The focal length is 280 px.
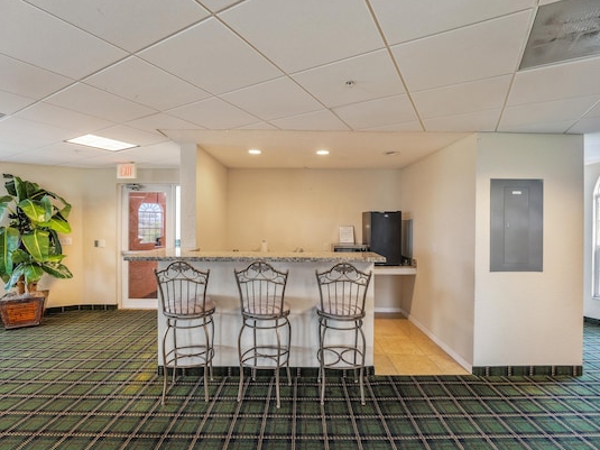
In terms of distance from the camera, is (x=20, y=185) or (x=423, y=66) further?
(x=20, y=185)

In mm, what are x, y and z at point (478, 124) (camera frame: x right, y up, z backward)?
(1720, 973, -2766)

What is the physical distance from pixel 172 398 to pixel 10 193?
4.41 m

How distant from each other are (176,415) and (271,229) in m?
3.12

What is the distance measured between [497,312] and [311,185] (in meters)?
3.17

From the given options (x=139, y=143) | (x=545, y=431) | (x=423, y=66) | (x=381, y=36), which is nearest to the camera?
(x=381, y=36)

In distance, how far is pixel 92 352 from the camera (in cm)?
337

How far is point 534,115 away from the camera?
2.54 m

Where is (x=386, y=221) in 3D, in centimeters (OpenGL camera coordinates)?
(136, 5, -449)

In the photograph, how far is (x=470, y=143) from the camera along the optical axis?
3093 mm

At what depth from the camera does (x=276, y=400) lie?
2.51 m

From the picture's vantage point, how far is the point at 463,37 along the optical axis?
1.48m

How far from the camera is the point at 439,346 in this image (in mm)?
3662

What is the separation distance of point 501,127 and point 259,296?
293 centimetres

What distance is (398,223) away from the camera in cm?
451

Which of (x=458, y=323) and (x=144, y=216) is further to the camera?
(x=144, y=216)

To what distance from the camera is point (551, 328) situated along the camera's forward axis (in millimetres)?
3048

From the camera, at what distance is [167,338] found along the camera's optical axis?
2949 millimetres

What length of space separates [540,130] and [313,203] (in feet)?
10.1

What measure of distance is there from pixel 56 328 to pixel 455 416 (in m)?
5.31

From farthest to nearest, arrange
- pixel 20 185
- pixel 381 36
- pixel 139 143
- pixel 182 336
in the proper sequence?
pixel 20 185 > pixel 139 143 > pixel 182 336 > pixel 381 36

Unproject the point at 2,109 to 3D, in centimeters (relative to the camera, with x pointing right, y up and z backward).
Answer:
(-260, 101, -241)

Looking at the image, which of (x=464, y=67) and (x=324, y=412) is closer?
(x=464, y=67)
